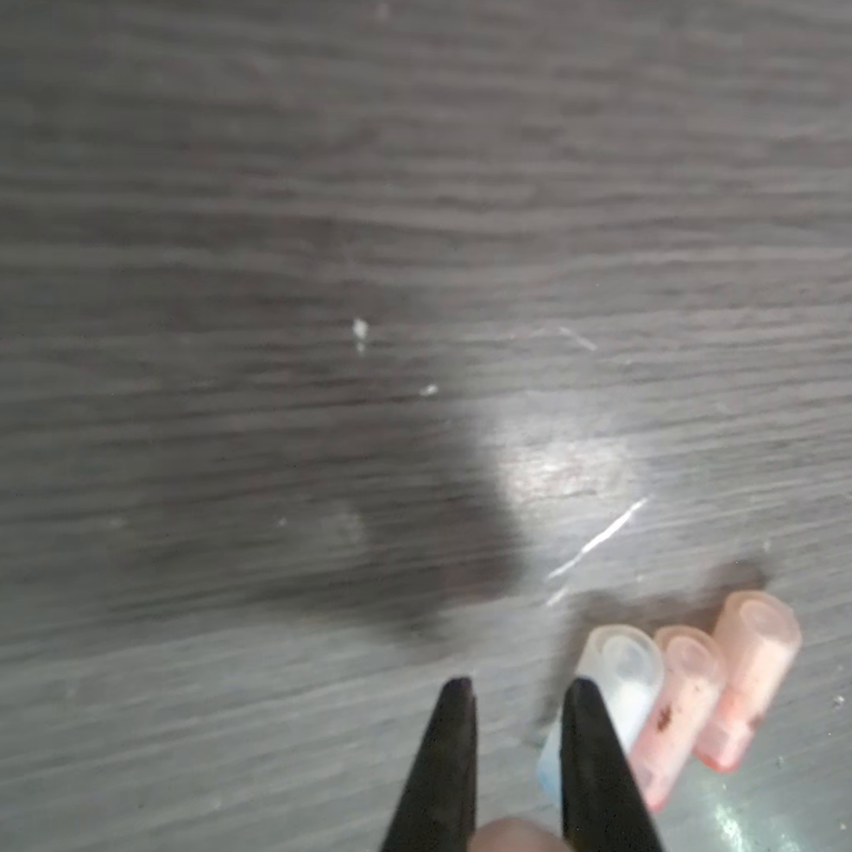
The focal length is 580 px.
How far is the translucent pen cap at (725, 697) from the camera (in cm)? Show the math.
Physical size ≈ 3.6 cm
Opposite edges: (696, 756), (775, 598)
Apparent size = √((775 − 696)² + (756 − 598)²) = 177 px
Depth = focal length × physical size / apparent size = 580 × 3.6 / 177 = 11.8 cm
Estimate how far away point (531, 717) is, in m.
0.122
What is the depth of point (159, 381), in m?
0.070
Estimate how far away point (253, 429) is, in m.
0.076
